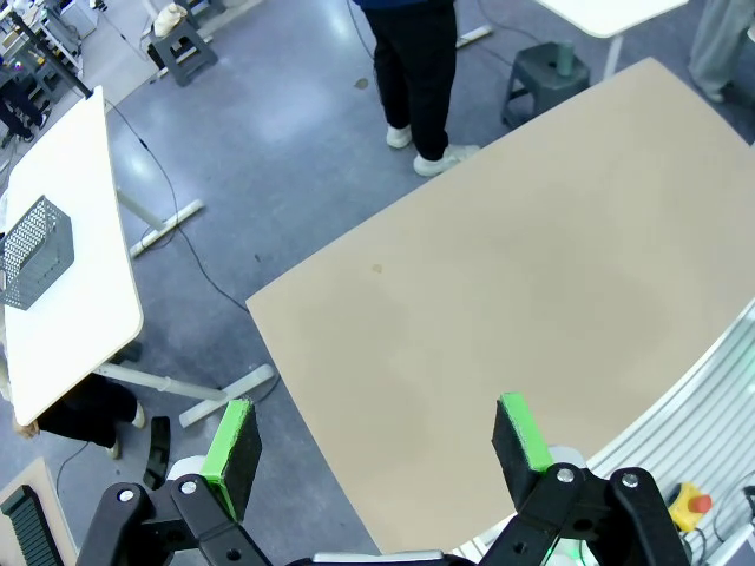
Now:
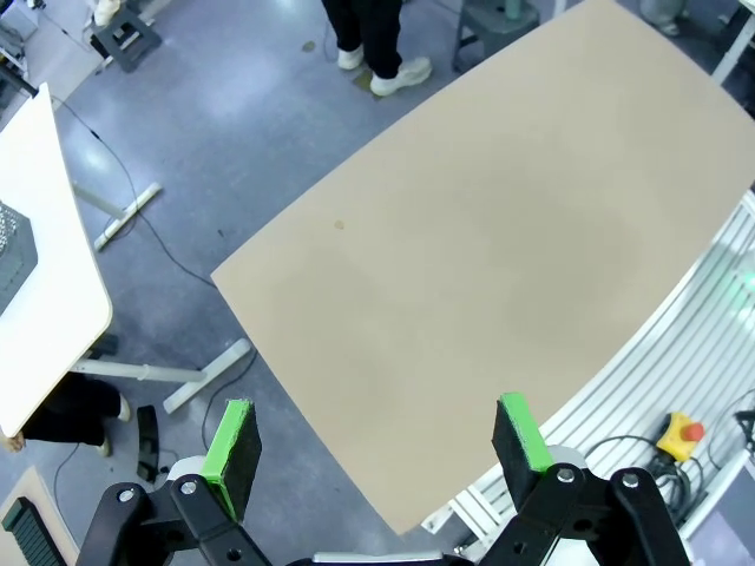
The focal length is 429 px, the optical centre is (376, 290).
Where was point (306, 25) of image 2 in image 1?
[360, 62]
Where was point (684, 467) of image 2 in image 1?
[688, 537]
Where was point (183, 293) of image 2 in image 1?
[213, 311]
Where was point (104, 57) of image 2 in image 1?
[159, 67]
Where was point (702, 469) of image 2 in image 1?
[705, 541]
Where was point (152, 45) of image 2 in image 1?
[208, 62]
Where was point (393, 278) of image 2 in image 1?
[424, 327]
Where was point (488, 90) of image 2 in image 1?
[536, 149]
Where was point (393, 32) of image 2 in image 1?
[446, 78]
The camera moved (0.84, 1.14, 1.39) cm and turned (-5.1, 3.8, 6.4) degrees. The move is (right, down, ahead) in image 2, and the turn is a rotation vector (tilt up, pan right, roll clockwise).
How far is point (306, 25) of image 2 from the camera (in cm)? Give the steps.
Same point in image 1: (360, 62)
Lens distortion: too large to triangulate
Estimated depth ≈ 208.7 cm
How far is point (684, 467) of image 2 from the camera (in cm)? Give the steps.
Same point in image 1: (688, 537)
Lens distortion: too large to triangulate
Estimated depth ≈ 68.1 cm
